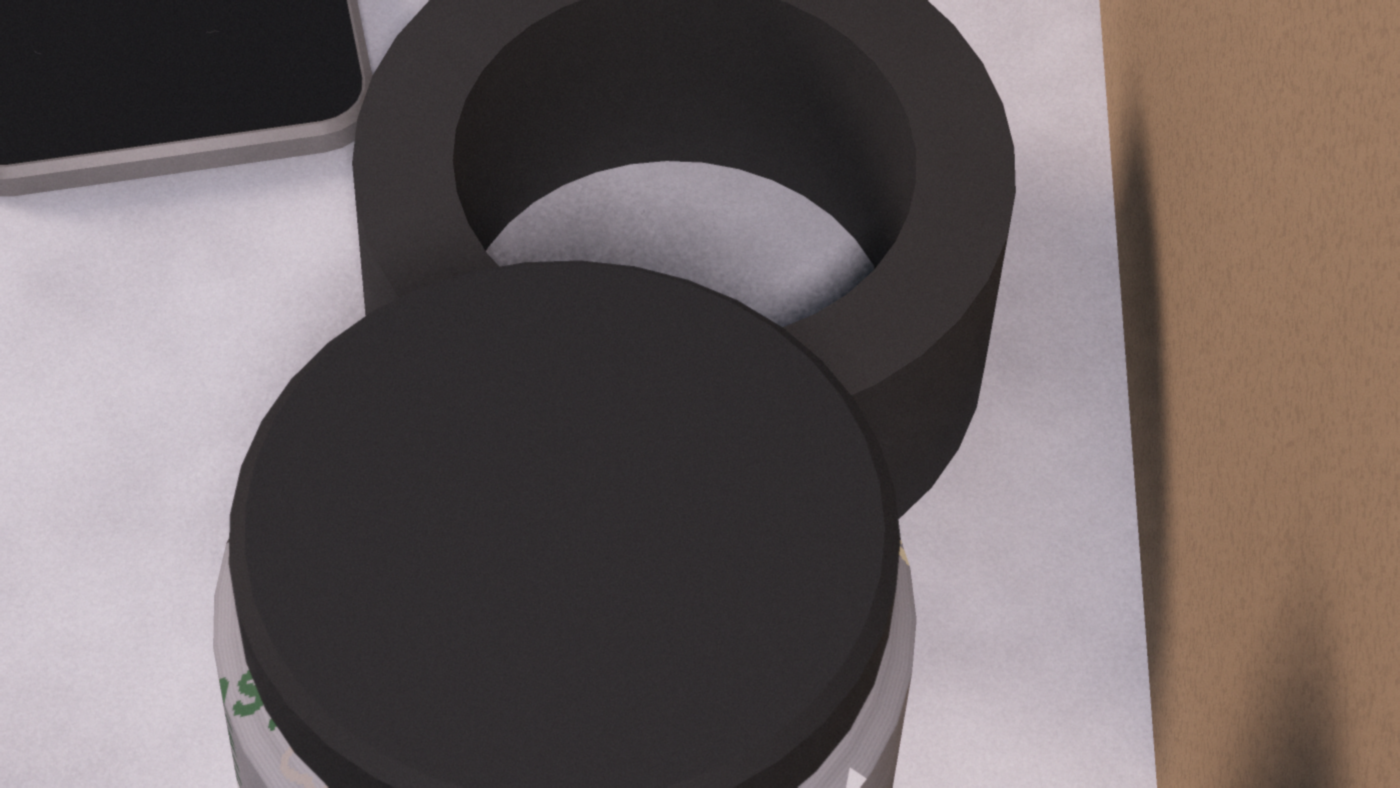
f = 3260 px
1. How far apart, point to point, are the spot at pixel [722, 532] and the spot at pixel [797, 84] in centimeters? Round it.
Approx. 20 centimetres
2. How far apart, point to point, are the spot at pixel [609, 52] and the spot at pixel [853, 26] in centimeters? Round it.
Approx. 4 centimetres
3. How far apart, point to point, are the spot at pixel [75, 715] and the spot at pixel [1267, 546] in centimeters? Round it.
Approx. 20 centimetres
